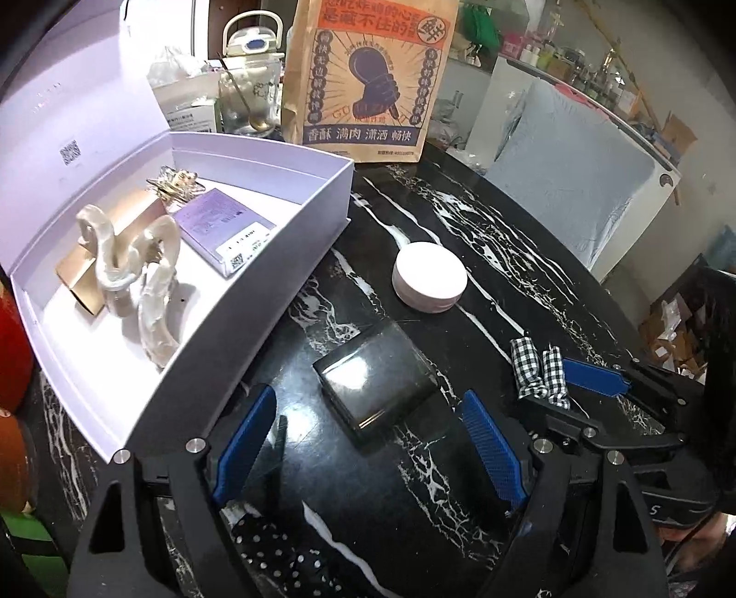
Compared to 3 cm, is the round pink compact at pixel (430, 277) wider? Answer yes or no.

Yes

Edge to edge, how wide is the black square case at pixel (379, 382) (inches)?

1.8 in

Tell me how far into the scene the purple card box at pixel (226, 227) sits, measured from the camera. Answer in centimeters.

17.7 cm

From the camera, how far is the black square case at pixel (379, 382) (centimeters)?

11.8 cm

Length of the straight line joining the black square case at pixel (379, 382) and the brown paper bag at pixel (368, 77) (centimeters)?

26.8 cm

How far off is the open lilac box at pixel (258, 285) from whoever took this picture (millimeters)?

127 mm

